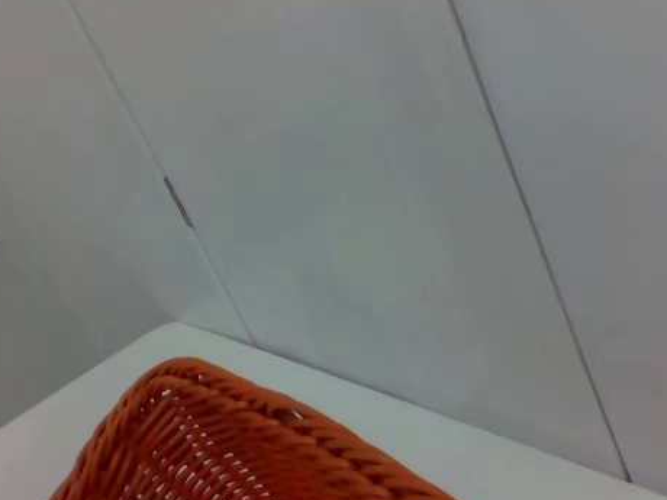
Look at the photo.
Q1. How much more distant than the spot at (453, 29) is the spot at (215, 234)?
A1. Around 12.8 inches

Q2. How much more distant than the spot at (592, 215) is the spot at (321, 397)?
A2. Around 11.1 inches

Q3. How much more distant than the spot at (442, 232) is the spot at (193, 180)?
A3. Around 8.6 inches

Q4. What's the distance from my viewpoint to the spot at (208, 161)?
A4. Around 23.6 inches

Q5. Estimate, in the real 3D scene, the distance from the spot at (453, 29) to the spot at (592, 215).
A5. Around 3.5 inches

